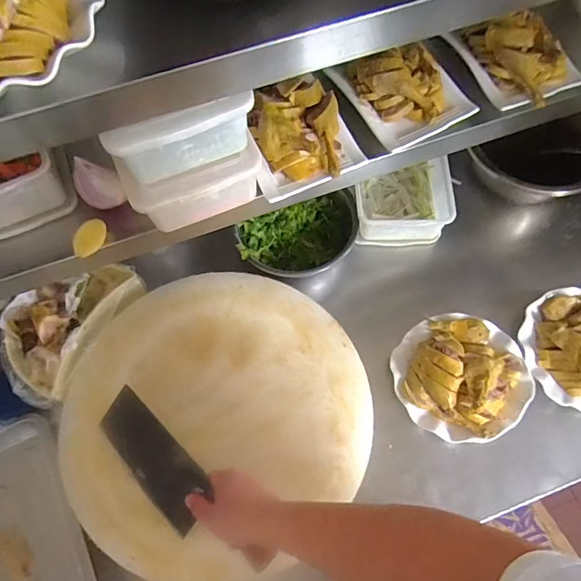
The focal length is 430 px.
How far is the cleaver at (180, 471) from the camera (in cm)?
59.5
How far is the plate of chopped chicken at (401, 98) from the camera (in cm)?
63.3
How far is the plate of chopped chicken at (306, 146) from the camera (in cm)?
60.1
